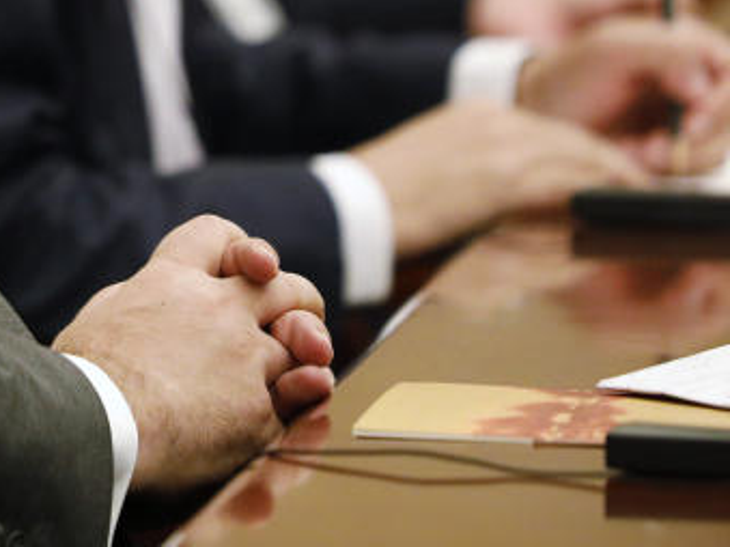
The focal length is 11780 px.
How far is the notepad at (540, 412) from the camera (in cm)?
409.2
